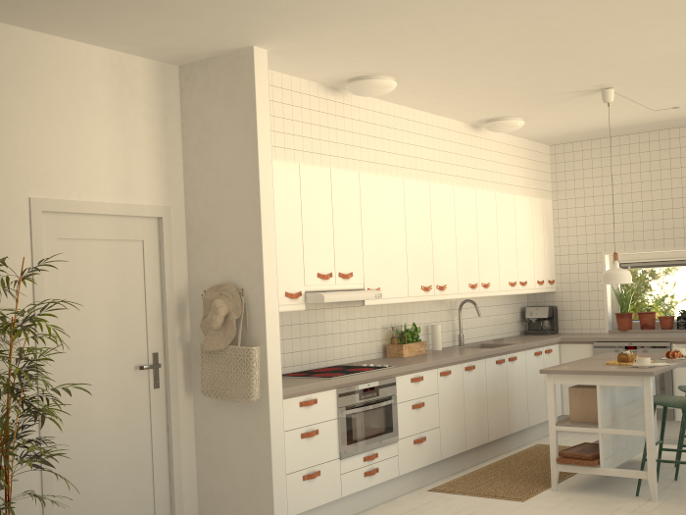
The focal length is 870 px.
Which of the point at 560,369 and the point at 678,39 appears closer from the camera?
the point at 678,39

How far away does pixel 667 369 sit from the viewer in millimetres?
5953

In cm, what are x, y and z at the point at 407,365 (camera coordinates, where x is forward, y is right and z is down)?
(619, 46, 77)

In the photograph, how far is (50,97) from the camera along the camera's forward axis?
15.0 ft

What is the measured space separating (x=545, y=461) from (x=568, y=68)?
3.19 m

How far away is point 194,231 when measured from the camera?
207 inches

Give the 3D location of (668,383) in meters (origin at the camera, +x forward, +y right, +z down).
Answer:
(7.87, 2.95, 1.14)

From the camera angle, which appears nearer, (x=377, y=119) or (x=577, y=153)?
(x=377, y=119)

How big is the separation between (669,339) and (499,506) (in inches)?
118

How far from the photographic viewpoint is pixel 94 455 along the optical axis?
469cm

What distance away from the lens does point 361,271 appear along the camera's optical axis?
6.21 metres

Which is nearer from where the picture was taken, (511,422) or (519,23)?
(519,23)

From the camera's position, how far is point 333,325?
6.46 meters

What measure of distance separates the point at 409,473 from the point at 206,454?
1.72m

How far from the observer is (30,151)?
445 centimetres

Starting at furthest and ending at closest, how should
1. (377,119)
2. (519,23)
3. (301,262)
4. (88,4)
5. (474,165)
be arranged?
(474,165) > (377,119) > (301,262) > (519,23) > (88,4)

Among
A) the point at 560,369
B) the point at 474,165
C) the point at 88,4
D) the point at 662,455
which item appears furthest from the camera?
the point at 474,165

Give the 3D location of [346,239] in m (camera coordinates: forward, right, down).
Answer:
(6.08, 0.02, -0.12)

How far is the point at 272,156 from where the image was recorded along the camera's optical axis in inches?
217

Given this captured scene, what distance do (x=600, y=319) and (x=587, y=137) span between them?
183 centimetres

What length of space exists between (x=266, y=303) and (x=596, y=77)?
2945mm

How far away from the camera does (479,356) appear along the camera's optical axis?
23.2 feet

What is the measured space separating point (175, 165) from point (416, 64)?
64.7 inches
